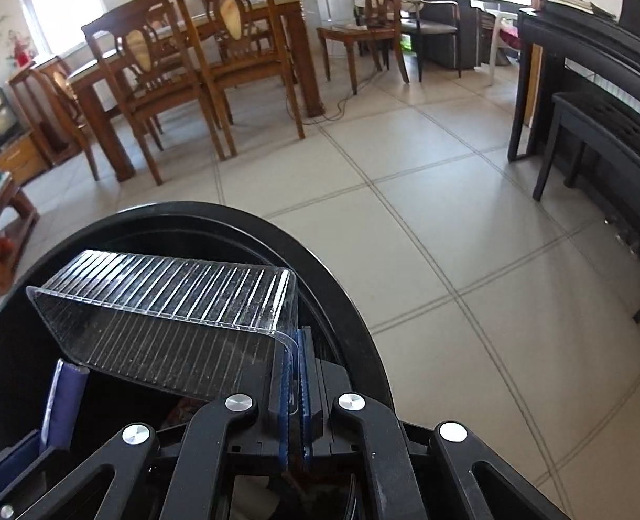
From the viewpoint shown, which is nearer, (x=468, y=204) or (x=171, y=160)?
(x=468, y=204)

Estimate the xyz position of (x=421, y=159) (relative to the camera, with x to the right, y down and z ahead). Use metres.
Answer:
(0.491, -0.479, 1.454)

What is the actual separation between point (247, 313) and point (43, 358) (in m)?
0.203

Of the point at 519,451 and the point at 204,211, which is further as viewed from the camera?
the point at 519,451

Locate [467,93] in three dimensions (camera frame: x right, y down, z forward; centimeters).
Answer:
(110.7, -120.6, 198.4)

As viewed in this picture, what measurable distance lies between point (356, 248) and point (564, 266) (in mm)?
810

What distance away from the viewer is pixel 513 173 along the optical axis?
1324 millimetres

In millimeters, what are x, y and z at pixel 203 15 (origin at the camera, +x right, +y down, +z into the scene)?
(-506, -1145, 1126)

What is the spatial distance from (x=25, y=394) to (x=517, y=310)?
1.121m

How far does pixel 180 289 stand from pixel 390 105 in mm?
2093

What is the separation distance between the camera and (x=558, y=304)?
86.9 cm

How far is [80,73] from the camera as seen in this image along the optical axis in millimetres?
1217

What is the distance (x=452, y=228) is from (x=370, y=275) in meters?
0.381

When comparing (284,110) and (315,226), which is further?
(284,110)

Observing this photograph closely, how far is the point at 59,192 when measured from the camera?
1904mm

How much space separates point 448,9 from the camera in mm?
1877

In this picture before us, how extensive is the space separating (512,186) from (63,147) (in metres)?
3.706

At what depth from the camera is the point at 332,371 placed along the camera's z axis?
0.310 ft

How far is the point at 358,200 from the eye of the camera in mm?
1304

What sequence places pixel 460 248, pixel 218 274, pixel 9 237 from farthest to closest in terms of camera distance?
1. pixel 9 237
2. pixel 460 248
3. pixel 218 274

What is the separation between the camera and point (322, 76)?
2392 mm

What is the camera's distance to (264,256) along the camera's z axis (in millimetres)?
160

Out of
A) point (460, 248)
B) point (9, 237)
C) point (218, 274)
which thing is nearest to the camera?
point (218, 274)
